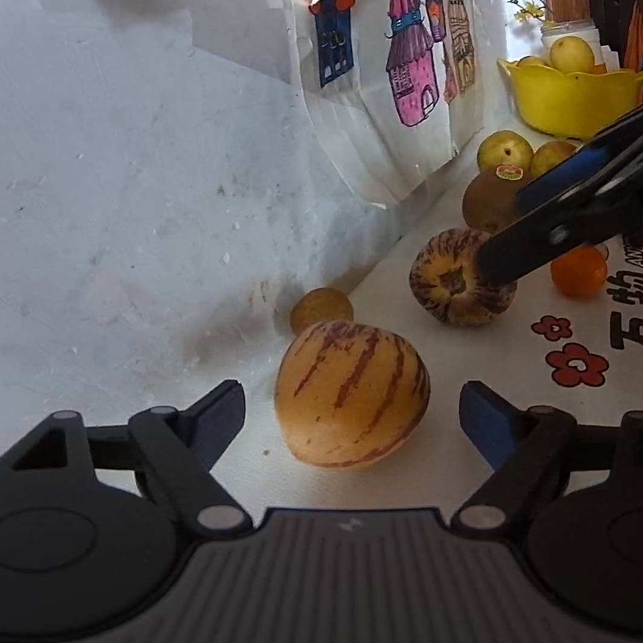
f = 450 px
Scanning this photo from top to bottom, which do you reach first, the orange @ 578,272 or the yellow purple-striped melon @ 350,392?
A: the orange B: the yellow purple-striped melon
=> A
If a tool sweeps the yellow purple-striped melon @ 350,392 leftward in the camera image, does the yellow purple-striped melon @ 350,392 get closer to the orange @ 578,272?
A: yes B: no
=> B
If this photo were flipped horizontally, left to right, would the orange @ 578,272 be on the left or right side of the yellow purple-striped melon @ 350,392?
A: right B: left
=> B
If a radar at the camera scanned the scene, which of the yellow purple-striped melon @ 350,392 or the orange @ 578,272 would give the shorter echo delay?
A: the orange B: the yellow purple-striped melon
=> B
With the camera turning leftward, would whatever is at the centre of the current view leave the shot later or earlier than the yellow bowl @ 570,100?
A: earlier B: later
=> B
